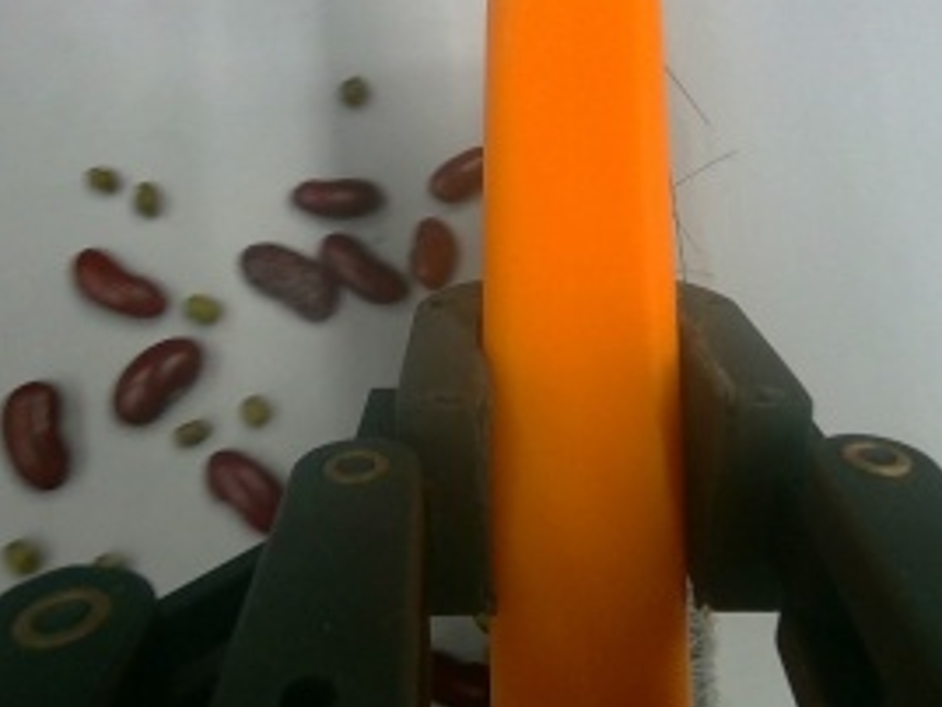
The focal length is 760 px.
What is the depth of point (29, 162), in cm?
12.3
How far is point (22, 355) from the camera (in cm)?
11.8
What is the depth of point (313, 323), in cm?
13.2
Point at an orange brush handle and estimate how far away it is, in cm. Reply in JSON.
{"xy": [579, 260], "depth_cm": 7.9}
